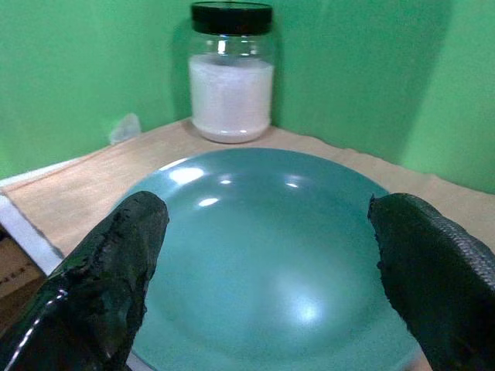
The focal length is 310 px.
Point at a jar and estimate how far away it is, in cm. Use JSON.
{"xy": [230, 50], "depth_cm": 35.2}
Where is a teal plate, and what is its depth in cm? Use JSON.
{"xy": [265, 284], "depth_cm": 20.8}
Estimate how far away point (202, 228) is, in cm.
25.4
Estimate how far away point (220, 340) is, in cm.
17.3
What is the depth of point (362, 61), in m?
0.343
